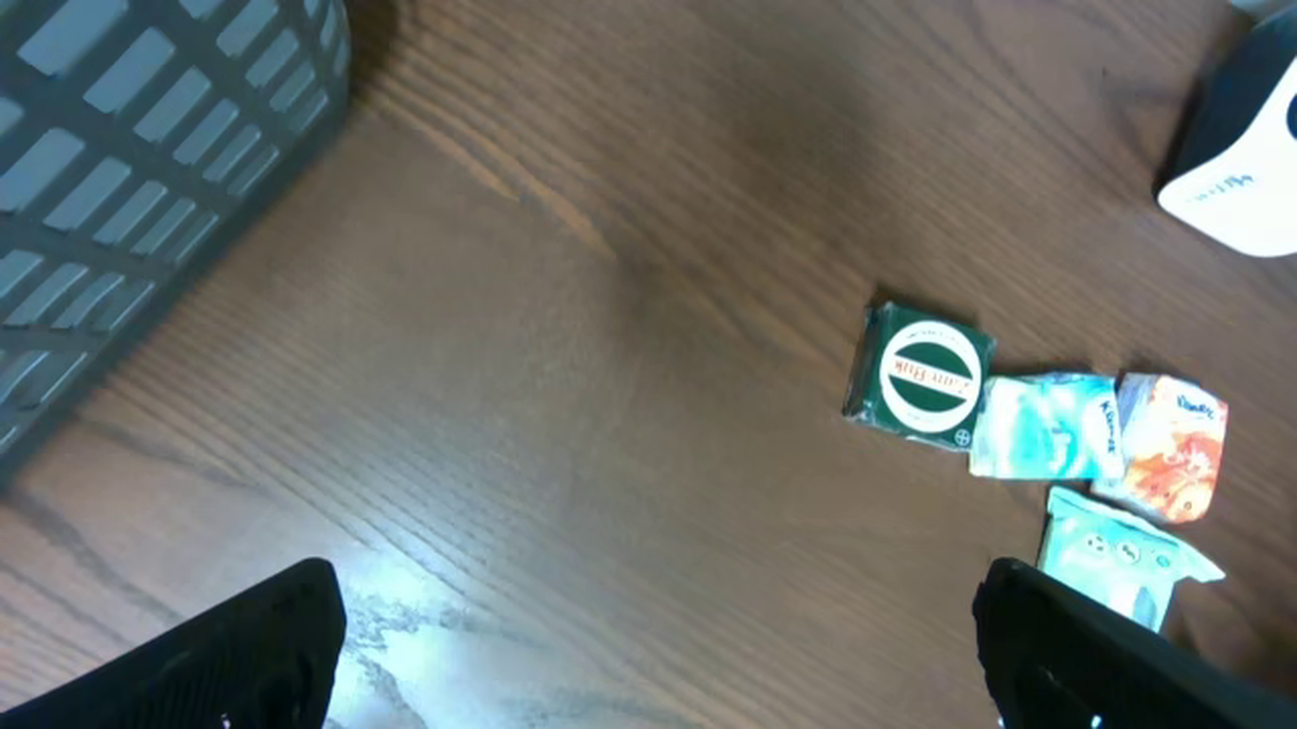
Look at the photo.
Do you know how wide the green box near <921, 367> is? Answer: approximately 64 mm
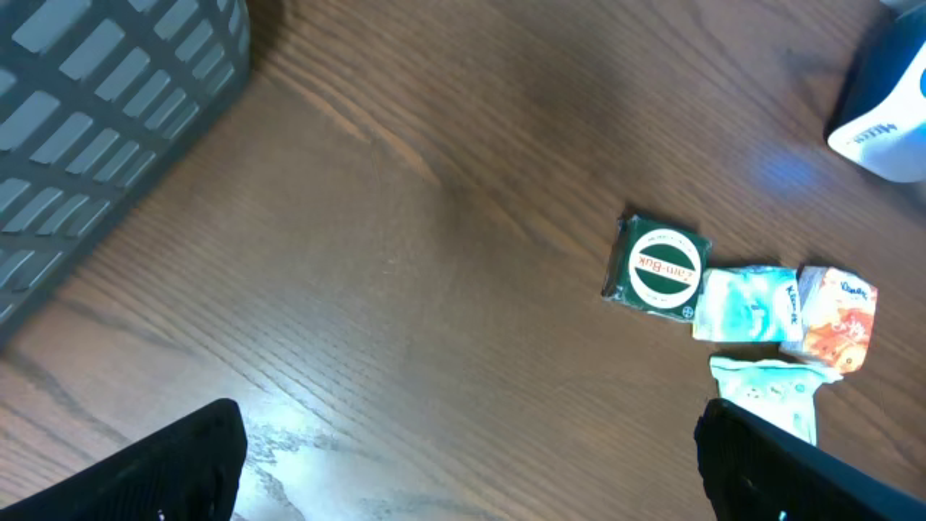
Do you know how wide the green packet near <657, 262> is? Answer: approximately 65 mm
